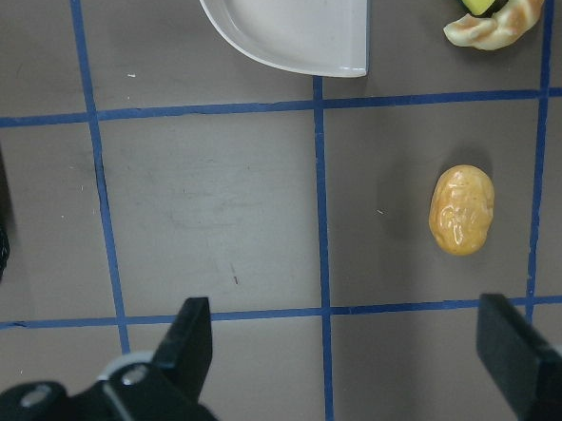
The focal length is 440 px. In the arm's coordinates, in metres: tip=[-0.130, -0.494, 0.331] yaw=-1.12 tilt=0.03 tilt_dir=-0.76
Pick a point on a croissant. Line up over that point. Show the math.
Croissant: pixel (491, 33)
Spot straight below the gripper: (320, 168)
Gap right in the picture: about 0.169 m
Gap up in the picture: about 0.133 m
Picture right, in the arm's axes = (cos(yaw), sin(yaw)) = (cos(-1.12), sin(-1.12)) = (0.436, -0.900)
Picture up, in the arm's axes = (-sin(yaw), cos(yaw)) = (0.900, 0.436)
Move = gap right * picture right + gap up * picture up = 0.169 * (0.436, -0.900) + 0.133 * (0.900, 0.436) = (0.193, -0.094) m
Target = tip + move = (-0.130, -0.494) + (0.193, -0.094) = (0.063, -0.588) m
Distance to move = sqrt(0.193^2 + (-0.094)^2) = 0.215 m
Lined up before moving (within 0.02 m)? 0.215 >= 0.02, so no
